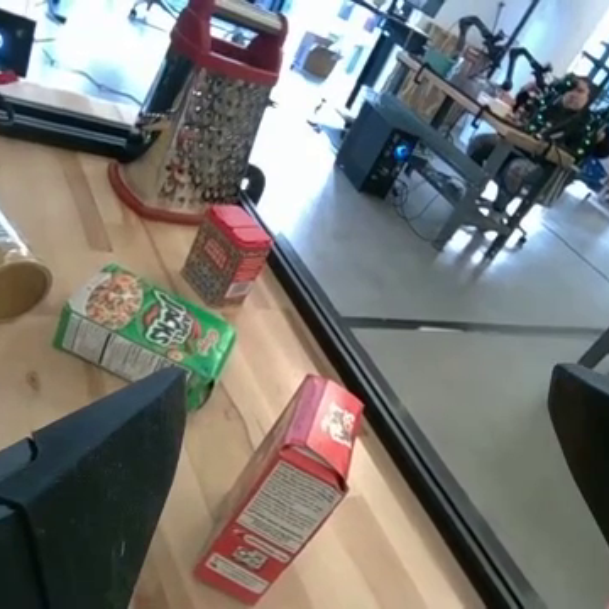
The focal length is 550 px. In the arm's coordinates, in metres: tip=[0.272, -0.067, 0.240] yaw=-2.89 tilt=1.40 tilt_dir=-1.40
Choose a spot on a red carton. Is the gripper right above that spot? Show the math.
Red carton: pixel (291, 482)
Going straight down, the gripper lands: below the picture
Error right in the picture ≈ 0.034 m
Error up in the picture ≈ 0.110 m
Picture right, in the arm's axes = (cos(yaw), sin(yaw)) = (cos(-2.89), sin(-2.89)) = (-0.969, -0.249)
Picture up, in the arm's axes = (-sin(yaw), cos(yaw)) = (0.249, -0.969)
Move = error right × picture right + error up × picture up = 0.034 × (-0.969, -0.249) + 0.110 × (0.249, -0.969) = (-0.006, -0.115) m
Target = tip + move = (0.272, -0.067) + (-0.006, -0.115) = (0.266, -0.182) m
Length of the move = √((-0.006)² + (-0.115)²) = 0.115 m
Lined up (within 0.02 m)? 0.115 ≥ 0.02, so no
